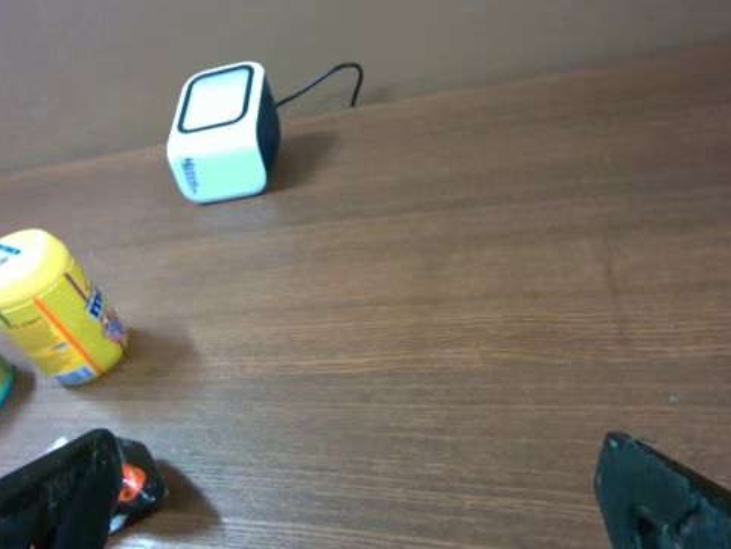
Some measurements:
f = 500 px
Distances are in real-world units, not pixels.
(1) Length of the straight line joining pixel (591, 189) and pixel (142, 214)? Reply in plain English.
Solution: From pixel (591, 189) to pixel (142, 214) it is 0.411 m.
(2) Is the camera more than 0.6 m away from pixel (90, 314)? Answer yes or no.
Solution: No
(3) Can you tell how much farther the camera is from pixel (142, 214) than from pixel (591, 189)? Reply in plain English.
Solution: In this image, pixel (142, 214) is behind pixel (591, 189) by roughly 0.139 m.
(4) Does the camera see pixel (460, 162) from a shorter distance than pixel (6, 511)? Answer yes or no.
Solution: No
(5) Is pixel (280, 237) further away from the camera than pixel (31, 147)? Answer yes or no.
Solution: No
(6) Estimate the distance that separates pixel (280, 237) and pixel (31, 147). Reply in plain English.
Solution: Measured in 3D, the distance from pixel (280, 237) to pixel (31, 147) is 0.513 m.
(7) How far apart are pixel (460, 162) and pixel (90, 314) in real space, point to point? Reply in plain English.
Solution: The distance separating pixel (460, 162) and pixel (90, 314) is roughly 0.305 m.
